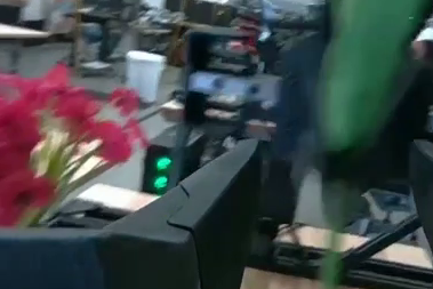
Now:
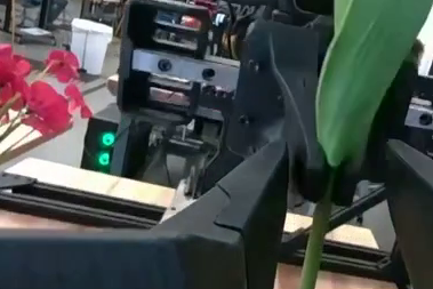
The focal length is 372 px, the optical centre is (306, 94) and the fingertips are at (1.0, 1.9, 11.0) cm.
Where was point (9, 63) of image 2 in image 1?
[82, 104]
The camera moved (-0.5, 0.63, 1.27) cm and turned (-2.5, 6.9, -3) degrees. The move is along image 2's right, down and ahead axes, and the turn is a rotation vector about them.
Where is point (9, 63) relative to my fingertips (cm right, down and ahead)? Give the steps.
Match in image 1: (82, 104)
Lens distortion: small
Without the rotation = (82, 104) rotated by (2.5, -6.9, 3) degrees = (16, 74)
Shift in y = 74 - 63 = 11 px
Pixels from centre = 74 - 94 = -20 px
Depth = (focal length · move down - pixels from centre · move ahead) / shift = (372 · 0.63 - (-20) · 1.27) / 11 = (234.36 - (-25.4)) / 11 = 259.76 / 11 = 23.6 cm
Right of the camera ≈ -19.2 cm
Down from the camera ≈ -2.0 cm
From the fingertips = (right, down, depth) - fingertips = (-19.2, -2.0, 23.6) - (1.0, 1.9, 11.0) = (-20.2, -3.9, 12.6) cm
Between the fingers? no
